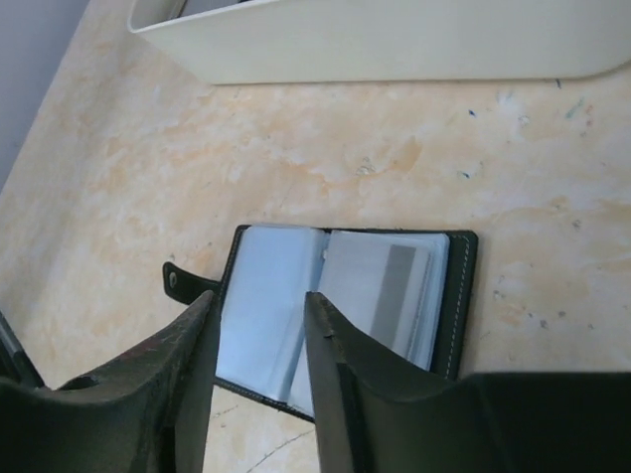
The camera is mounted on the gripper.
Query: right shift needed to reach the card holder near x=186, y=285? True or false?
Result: False.
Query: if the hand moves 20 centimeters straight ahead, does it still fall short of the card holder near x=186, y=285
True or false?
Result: False.
